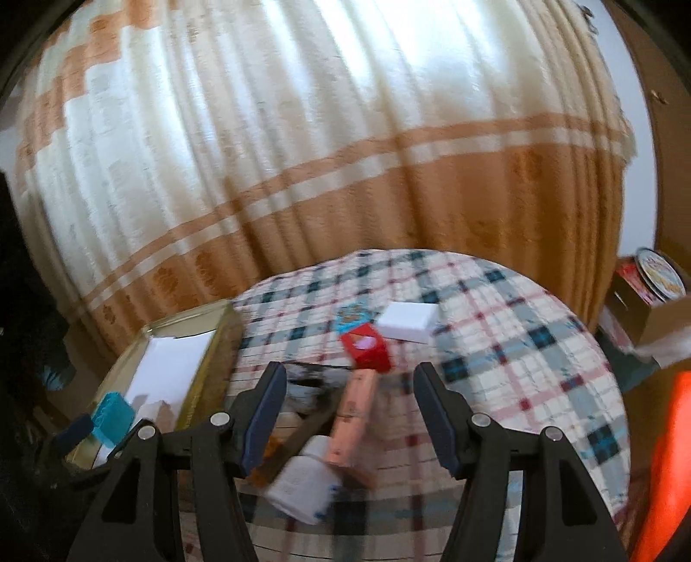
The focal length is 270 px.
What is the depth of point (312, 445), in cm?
15.2
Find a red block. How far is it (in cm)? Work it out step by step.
Location: (363, 342)
Endpoints: (356, 327), (378, 372)
Span in the image = sqrt((378 - 356)^2 + (372 - 327)^2) = 50 px
True span: about 4.5 cm
Depth = focal length * true span / span in the image = 270 * 4.5 / 50 = 24.3 cm
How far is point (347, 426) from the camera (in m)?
0.143
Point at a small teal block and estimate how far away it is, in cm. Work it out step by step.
Location: (353, 314)
Endpoints: (335, 323), (367, 309)
Span in the image = sqrt((367 - 335)^2 + (323 - 309)^2) = 35 px
True span: about 3.4 cm
Depth = focal length * true span / span in the image = 270 * 3.4 / 35 = 26.2 cm
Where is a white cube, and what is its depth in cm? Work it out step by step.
Location: (404, 320)
Endpoints: (376, 320), (437, 323)
Span in the image = sqrt((437 - 376)^2 + (323 - 320)^2) = 61 px
True span: about 5.9 cm
Depth = focal length * true span / span in the image = 270 * 5.9 / 61 = 26.1 cm
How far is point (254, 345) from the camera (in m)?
0.330
